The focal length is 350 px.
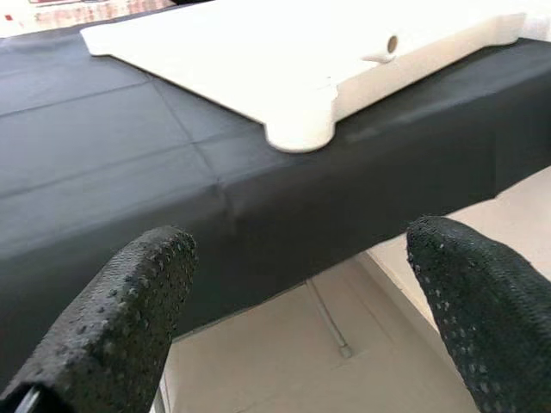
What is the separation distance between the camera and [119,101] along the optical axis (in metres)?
0.362

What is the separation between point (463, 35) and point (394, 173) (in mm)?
189

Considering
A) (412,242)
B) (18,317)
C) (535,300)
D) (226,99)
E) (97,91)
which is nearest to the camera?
(535,300)

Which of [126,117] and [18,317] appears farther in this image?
[126,117]

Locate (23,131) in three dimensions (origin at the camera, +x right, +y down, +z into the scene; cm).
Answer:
(-23.6, -7.2, 32.5)

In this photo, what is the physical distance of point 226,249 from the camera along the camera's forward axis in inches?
9.08

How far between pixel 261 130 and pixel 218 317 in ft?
0.480

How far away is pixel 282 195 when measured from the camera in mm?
236

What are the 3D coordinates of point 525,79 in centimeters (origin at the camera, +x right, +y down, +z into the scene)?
(22.0, -11.5, 31.1)

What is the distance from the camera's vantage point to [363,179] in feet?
0.839

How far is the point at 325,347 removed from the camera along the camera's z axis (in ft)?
2.785

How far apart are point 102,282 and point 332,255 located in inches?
8.35

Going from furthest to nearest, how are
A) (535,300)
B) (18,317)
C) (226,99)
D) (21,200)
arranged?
(226,99), (21,200), (18,317), (535,300)

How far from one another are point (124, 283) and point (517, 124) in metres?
0.344

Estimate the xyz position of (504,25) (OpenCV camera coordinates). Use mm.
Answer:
(248, -201, 384)

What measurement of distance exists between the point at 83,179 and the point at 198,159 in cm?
8.2

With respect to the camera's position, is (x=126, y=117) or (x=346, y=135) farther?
(x=126, y=117)

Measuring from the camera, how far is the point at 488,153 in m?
0.298

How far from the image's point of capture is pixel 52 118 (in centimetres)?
34.6

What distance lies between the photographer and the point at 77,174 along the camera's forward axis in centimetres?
25.4

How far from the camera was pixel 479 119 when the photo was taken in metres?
0.285

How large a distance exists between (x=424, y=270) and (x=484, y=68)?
1.091 ft

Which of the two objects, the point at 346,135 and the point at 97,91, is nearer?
the point at 346,135
